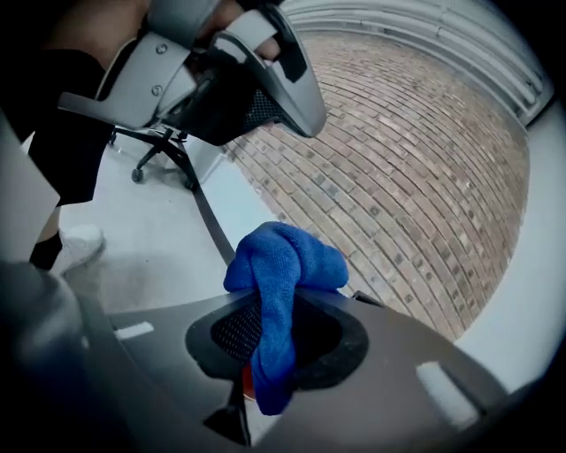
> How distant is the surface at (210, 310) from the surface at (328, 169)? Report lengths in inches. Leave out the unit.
23.8
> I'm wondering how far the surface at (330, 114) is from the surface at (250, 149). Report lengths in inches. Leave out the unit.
19.2
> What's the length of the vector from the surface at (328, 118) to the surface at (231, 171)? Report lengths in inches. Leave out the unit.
24.2
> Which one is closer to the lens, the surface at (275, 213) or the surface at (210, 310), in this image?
surface at (210, 310)
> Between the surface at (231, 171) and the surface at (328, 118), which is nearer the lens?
surface at (328, 118)
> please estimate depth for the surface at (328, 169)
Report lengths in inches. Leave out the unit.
21.2
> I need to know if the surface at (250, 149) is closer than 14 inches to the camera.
No.
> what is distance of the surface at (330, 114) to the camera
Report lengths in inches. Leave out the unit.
22.2
